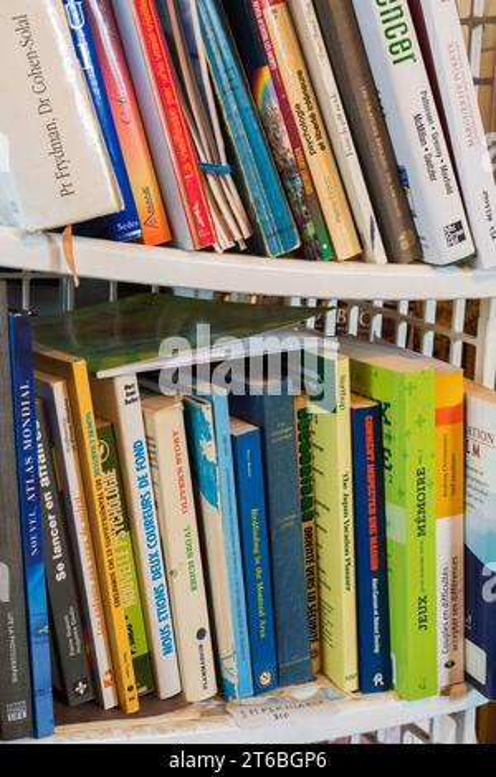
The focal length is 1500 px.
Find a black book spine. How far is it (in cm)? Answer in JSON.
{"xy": [60, 582], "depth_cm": 98.1}
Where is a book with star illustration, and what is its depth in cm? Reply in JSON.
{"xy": [407, 503], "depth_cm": 103.7}
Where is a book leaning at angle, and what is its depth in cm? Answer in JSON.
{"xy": [98, 516], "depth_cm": 98.4}
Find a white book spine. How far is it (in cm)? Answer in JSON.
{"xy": [80, 536], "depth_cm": 98.0}
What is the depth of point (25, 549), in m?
0.953
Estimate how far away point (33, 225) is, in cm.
90.0
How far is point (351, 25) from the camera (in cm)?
97.8
